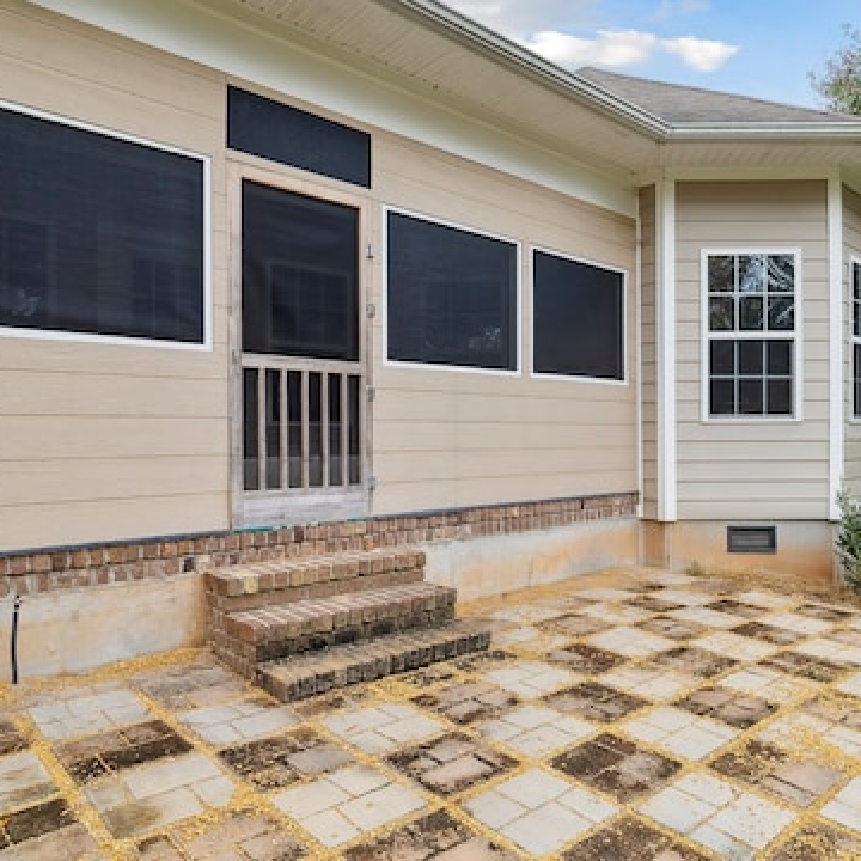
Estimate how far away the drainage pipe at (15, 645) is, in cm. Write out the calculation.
Edge pixels: (16, 594), (13, 685)
Real size ≈ 38.8 cm
Apparent size = √((16 − 13)² + (685 − 594)²) = 91 px
Focal length ≈ 700 px
Depth = focal length × real size / apparent size = 700 × 38.8 / 91 = 298.5 cm
